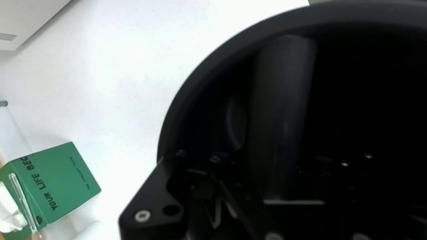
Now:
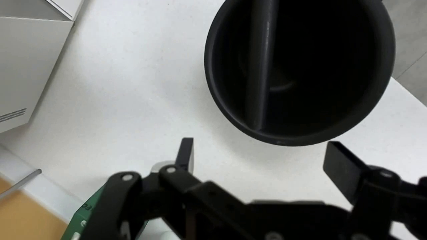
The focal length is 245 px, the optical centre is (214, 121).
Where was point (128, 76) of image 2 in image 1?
[129, 50]
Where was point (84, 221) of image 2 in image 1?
[14, 174]
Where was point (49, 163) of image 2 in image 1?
[18, 100]
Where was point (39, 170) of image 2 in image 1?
[5, 103]
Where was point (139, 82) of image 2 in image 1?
[138, 61]
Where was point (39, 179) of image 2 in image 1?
[0, 111]
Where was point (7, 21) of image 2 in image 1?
out of view
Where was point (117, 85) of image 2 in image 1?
[115, 54]
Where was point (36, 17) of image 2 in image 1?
out of view
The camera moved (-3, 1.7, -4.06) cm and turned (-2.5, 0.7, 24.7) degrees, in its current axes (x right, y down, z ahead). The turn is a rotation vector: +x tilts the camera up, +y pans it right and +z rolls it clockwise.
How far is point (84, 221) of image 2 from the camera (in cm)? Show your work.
In image 1: (14, 174)
Lens distortion: small
With the camera's turn undone = (14, 174) rotated by (2.5, -0.7, -24.7) degrees = (50, 242)
Disparity in x = 50 - 84 = -34 px
Pixels from centre = 50 - 214 = -164 px
Depth = (focal length * move right - pixels from centre * move ahead) / disparity = (245 * (-3) - (-164) * (-4.06)) / (-34) = (-735 - 665.84) / (-34) = -1400.84 / (-34) = 41.2 cm
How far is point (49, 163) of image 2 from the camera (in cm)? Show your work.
In image 1: (18, 100)
Lens distortion: small
With the camera's turn undone = (18, 100) rotated by (2.5, -0.7, -24.7) degrees = (21, 175)
Disparity in x = 21 - 49 = -28 px
Pixels from centre = 21 - 214 = -193 px
Depth = (focal length * move right - pixels from centre * move ahead) / disparity = (245 * (-3) - (-193) * (-4.06)) / (-28) = (-735 - 783.58) / (-28) = -1518.58 / (-28) = 54.2 cm
